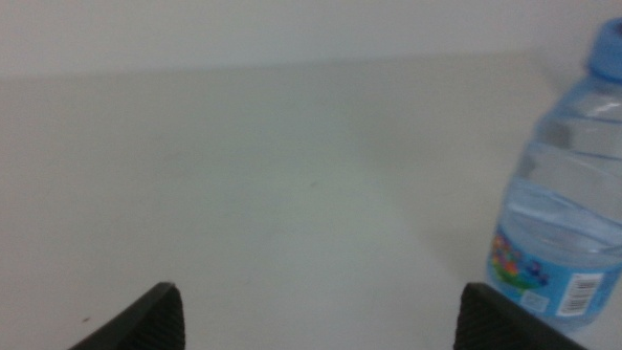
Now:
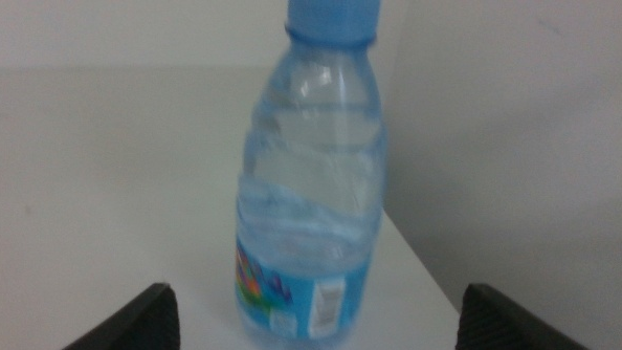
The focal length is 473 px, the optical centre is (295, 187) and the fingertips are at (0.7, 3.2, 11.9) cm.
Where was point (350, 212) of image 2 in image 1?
[616, 219]
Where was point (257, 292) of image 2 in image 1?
[512, 272]
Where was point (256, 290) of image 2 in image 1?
[512, 270]
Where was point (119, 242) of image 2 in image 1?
[384, 215]
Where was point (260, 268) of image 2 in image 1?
[520, 253]
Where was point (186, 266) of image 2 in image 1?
[443, 240]
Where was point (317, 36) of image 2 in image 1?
[618, 75]
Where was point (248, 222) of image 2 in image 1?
[515, 215]
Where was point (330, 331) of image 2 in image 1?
[578, 313]
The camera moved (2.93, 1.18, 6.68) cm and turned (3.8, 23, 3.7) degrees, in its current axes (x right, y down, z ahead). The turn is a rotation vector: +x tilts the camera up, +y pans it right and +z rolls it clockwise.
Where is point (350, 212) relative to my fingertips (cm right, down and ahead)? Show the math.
Same point in image 1: (616, 219)
Lens distortion: small
Without the rotation = (616, 219) rotated by (-3.8, -23, -3.7) degrees = (391, 231)
Parallax in x = 391 − 350 = 41 px
Pixels from centre = 391 − 295 = 96 px
Depth = (focal length × move right − pixels from centre × move ahead) ÷ parallax = (473 × 2.93 − 96 × 6.68) ÷ 41 = (1385.89 − 641.28) ÷ 41 = 744.61 ÷ 41 = 18.2 cm
Right of the camera = (x − centre x) × depth ÷ focal length = (350 − 295) × 18.2 ÷ 473 = 2.1 cm
Down from the camera = (y − centre y) × depth ÷ focal length = (212 − 187) × 18.2 ÷ 473 = 1.0 cm
Offset = (right, down, depth) − fingertips = (2.1, 1.0, 18.2) − (0.7, 3.2, 11.9) = (1.4, -2.2, 6.3) cm
Would the fingertips close on that exact spot? no
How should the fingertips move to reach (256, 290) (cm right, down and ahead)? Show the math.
Same point in image 1: (512, 270)
Lens distortion: small
Without the rotation = (512, 270) rotated by (-3.8, -23, -3.7) degrees = (315, 287)
Parallax in x = 315 − 256 = 59 px
Pixels from centre = 315 − 295 = 20 px
Depth = (focal length × move right − pixels from centre × move ahead) ÷ parallax = (473 × 2.93 − 20 × 6.68) ÷ 59 = (1385.89 − 133.6) ÷ 59 = 1252.29 ÷ 59 = 21.2 cm
Right of the camera = (x − centre x) × depth ÷ focal length = (256 − 295) × 21.2 ÷ 473 = -1.7 cm
Down from the camera = (y − centre y) × depth ÷ focal length = (290 − 187) × 21.2 ÷ 473 = 4.6 cm
Offset = (right, down, depth) − fingertips = (-1.7, 4.6, 21.2) − (0.7, 3.2, 11.9) = (-2.4, 1.4, 9.3) cm
Would the fingertips close on that exact spot? no
